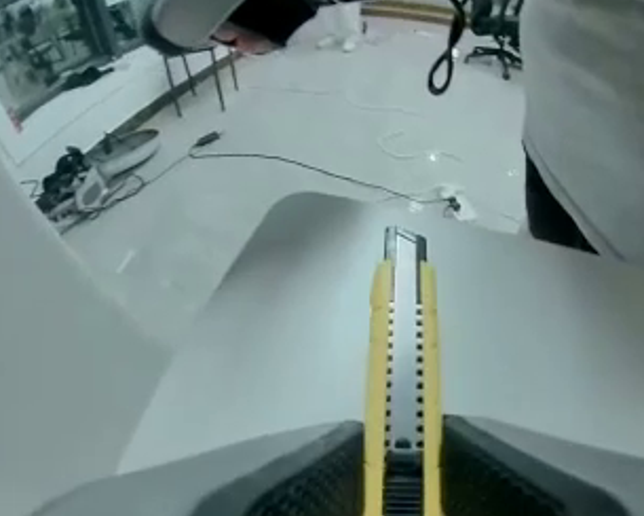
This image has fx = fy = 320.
Looking at this photo, what's the depth of pixel (550,254)? Measure in metres. Use a full sentence. Along the camera's viewing axis, pixel (550,254) is 0.17 m out.
What is the distance between the camera and pixel (349,307)? Measure in metres. Use a full sentence. The depth of pixel (349,307) is 0.17 m.
Hey, which is nearer the camera, pixel (315,34) or pixel (429,56)? Use a full sentence. Between pixel (315,34) and pixel (429,56), the lens is nearest to pixel (429,56).
Pixel (197,94) nearer to the lens than pixel (300,47)? Yep.
